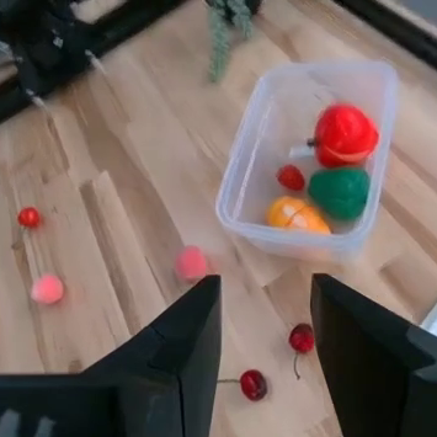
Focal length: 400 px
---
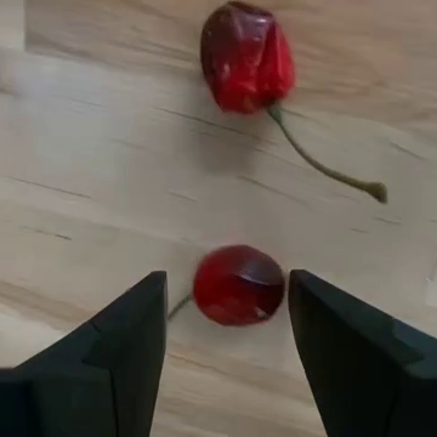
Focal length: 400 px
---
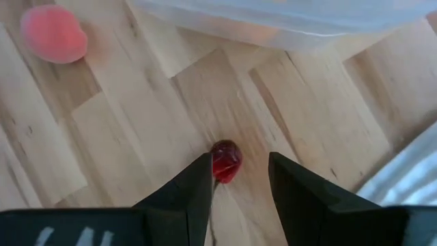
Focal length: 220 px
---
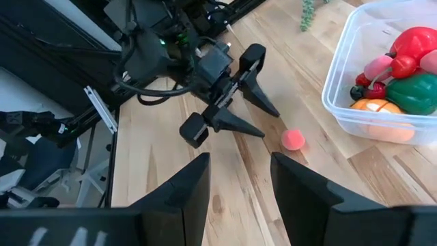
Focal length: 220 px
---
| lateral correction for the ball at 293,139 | right by 9.1 cm |
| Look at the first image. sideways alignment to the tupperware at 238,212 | left by 0.7 cm |
